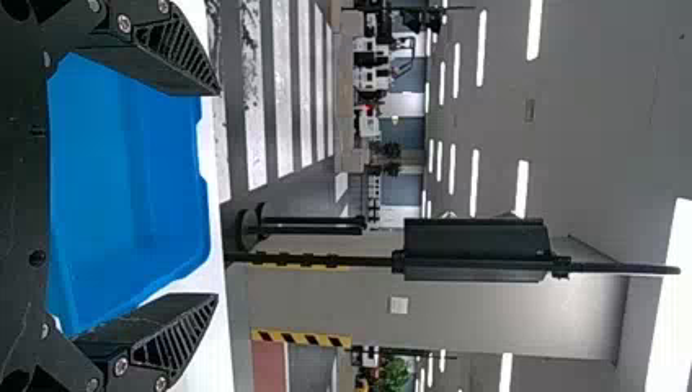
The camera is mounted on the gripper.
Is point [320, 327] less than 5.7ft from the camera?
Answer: No.
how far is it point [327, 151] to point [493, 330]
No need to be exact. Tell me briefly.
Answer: The real-world distance between point [327, 151] and point [493, 330] is approximately 14ft.
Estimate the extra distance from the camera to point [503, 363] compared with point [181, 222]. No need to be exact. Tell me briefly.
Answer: Point [503, 363] is farther from the camera than point [181, 222] by 13ft.
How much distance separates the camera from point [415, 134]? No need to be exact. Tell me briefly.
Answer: In this image, the depth of point [415, 134] is roughly 34ft.
